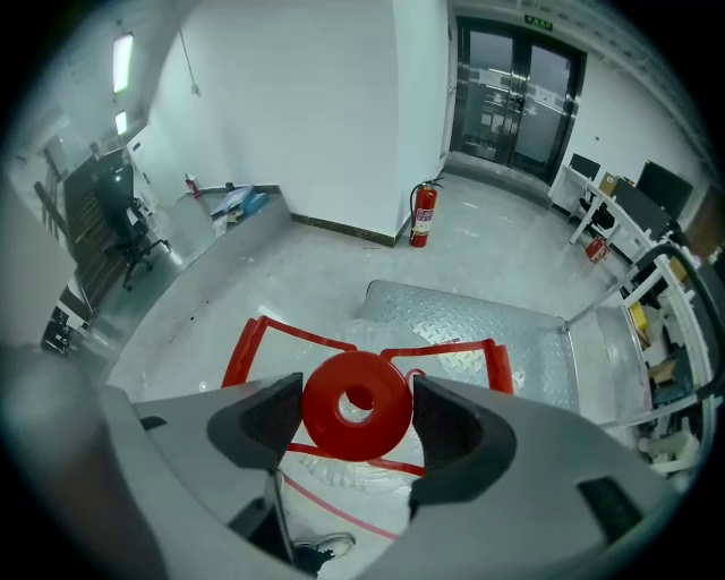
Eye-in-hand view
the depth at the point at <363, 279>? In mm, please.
about 1048 millimetres
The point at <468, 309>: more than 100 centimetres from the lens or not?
nope
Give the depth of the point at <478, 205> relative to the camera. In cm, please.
about 152.7 centimetres
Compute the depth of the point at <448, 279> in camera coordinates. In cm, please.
about 98.7 centimetres
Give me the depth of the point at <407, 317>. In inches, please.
about 26.3 inches
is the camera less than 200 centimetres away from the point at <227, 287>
yep
